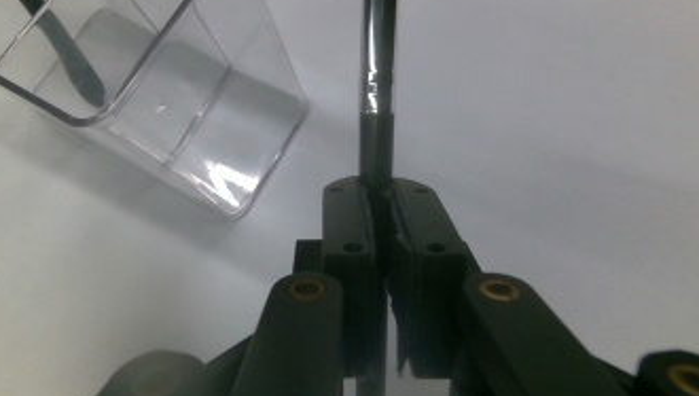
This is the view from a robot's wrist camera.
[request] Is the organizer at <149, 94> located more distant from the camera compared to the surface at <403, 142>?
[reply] No
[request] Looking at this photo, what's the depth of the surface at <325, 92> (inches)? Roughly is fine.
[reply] That's 7 in.
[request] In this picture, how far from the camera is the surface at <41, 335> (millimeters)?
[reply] 172 mm or so.
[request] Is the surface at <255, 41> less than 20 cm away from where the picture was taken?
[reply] Yes
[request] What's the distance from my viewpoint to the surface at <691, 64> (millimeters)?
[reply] Close to 169 mm.
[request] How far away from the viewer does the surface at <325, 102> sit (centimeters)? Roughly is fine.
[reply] That's 18 cm.
